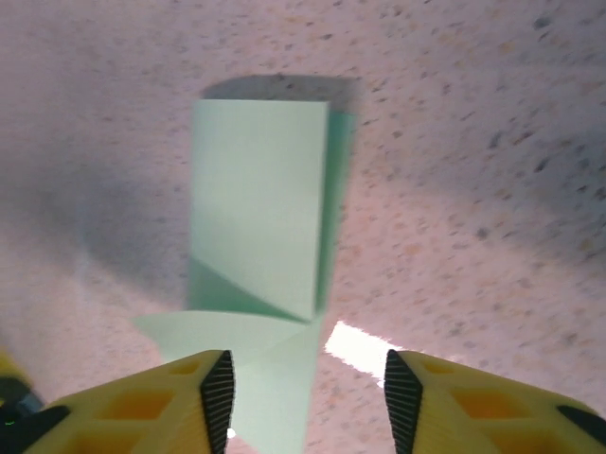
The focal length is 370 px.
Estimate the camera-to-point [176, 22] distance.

About 20.9 cm.

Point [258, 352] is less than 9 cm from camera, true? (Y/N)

N.

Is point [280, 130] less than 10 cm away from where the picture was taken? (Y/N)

N.

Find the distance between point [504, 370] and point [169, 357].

About 20.7 cm.

